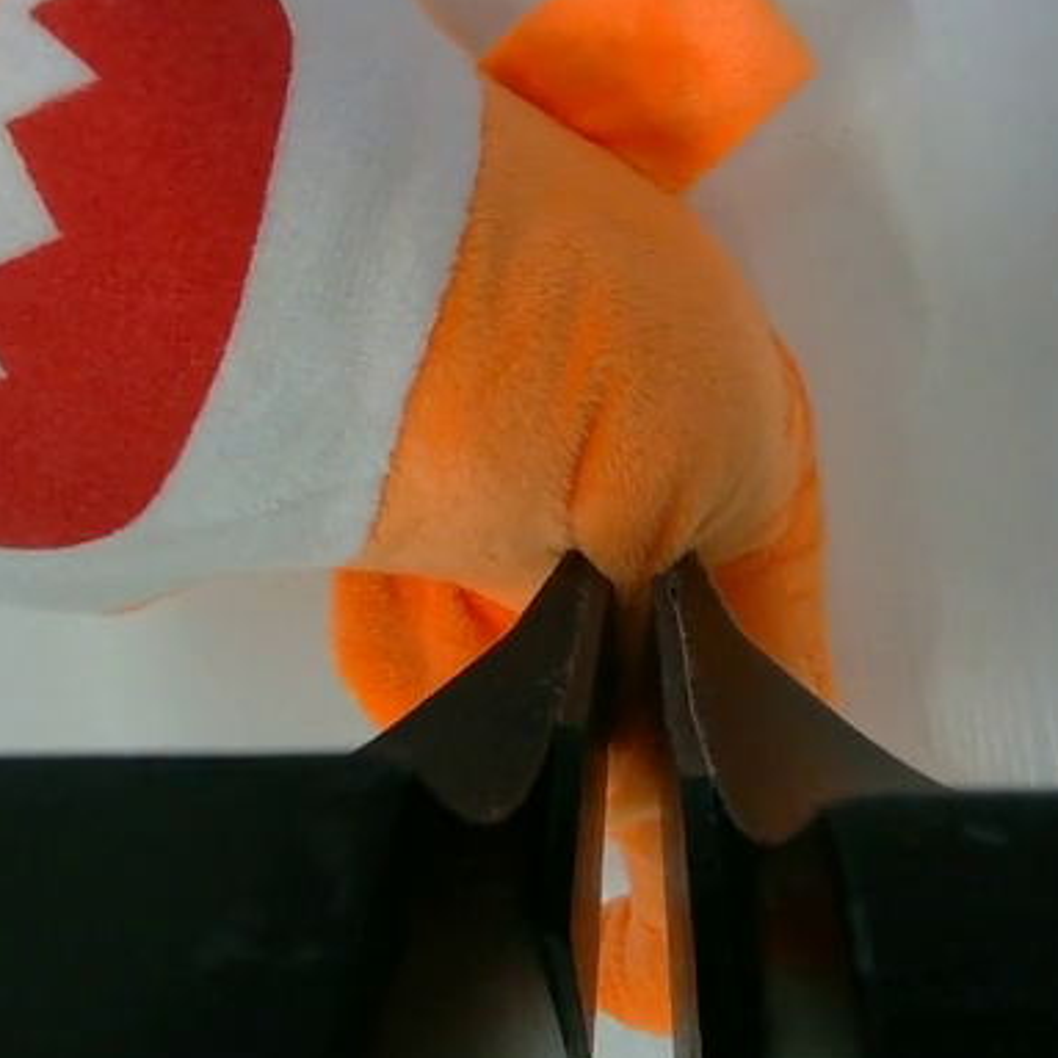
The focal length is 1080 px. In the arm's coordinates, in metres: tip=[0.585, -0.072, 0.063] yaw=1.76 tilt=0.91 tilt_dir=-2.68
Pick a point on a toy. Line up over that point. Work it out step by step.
Toy: pixel (158, 269)
Spot straight below the gripper: (697, 550)
Offset right in the picture ≈ -0.034 m
Offset up in the picture ≈ 0.037 m
Picture right, in the arm's axes = (cos(yaw), sin(yaw)) = (cos(1.76), sin(1.76)) = (-0.188, 0.982)
Picture up, in the arm's axes = (-sin(yaw), cos(yaw)) = (-0.982, -0.188)
Move = offset right · picture right + offset up · picture up = -0.034 · (-0.188, 0.982) + 0.037 · (-0.982, -0.188) = (-0.030, -0.040) m
New position = tip + move = (0.585, -0.072) + (-0.030, -0.040) = (0.555, -0.112) m
Distance to move = √((-0.030)² + (-0.040)²) = 0.050 m
Already lined up (within 0.02 m)? 0.050 ≥ 0.02, so no
